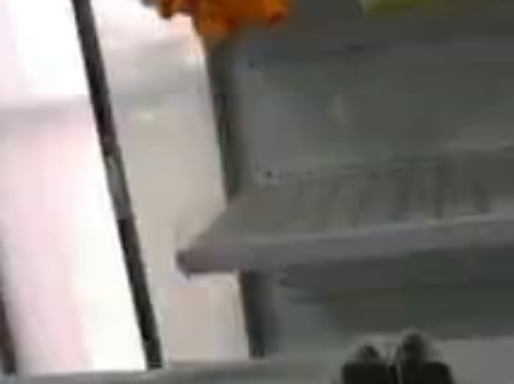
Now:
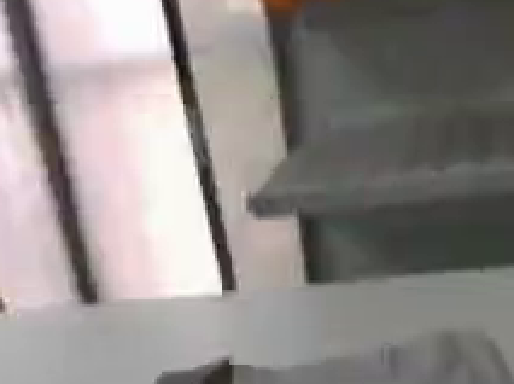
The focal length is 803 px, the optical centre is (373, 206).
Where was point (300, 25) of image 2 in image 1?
[241, 61]
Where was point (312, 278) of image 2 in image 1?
[255, 348]
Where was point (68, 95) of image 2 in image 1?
out of view
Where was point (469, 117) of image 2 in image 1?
[426, 164]
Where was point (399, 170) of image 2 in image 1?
[348, 222]
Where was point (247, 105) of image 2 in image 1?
[183, 150]
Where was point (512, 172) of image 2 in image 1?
[476, 224]
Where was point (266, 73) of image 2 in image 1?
[205, 116]
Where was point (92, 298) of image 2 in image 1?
[12, 362]
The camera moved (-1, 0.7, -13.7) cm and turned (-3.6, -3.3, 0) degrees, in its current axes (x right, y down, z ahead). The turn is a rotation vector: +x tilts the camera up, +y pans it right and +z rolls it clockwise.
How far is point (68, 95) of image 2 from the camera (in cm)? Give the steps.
Same point in image 1: out of view, so can't triangulate
Depth by eye ≈ 194.0 cm
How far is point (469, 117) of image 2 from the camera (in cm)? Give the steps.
Same point in image 1: (426, 164)
Lens distortion: small
With the camera's turn undone = (426, 164) rotated by (3.6, 3.3, 0) degrees = (473, 113)
Parallax in x = 473 − 469 = 4 px, too small to triangulate
Depth by eye ≈ 148.7 cm
